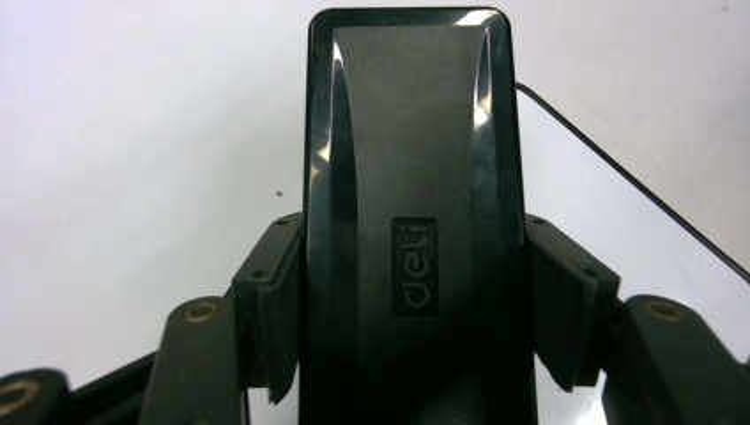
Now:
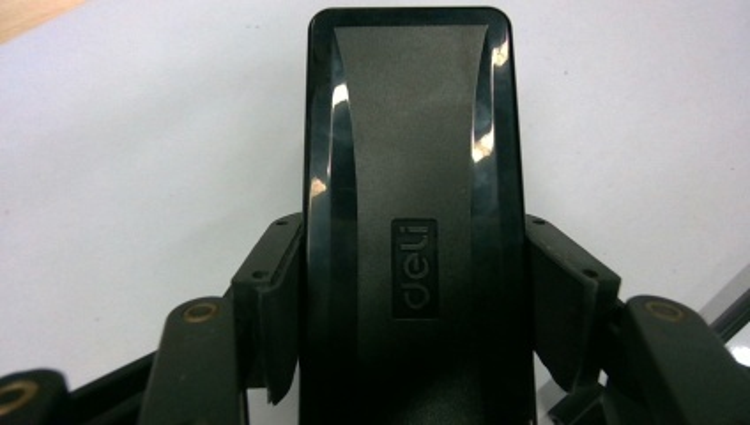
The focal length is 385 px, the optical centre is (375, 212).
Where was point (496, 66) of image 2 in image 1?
moved
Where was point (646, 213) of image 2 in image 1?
hidden
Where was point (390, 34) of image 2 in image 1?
moved
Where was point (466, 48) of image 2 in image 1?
moved
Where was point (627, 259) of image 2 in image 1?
hidden
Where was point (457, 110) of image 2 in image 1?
moved
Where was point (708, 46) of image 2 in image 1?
out of view
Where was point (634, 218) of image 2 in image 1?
hidden
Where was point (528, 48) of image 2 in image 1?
out of view
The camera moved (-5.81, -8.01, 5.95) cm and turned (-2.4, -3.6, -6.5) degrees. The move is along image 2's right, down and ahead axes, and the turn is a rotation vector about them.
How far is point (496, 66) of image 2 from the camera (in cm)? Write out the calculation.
Match in image 1: it moved, so can't triangulate
Estimated depth ≈ 8.2 cm
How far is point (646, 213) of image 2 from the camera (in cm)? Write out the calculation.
Match in image 1: hidden, so can't triangulate
Estimated depth ≈ 13.2 cm
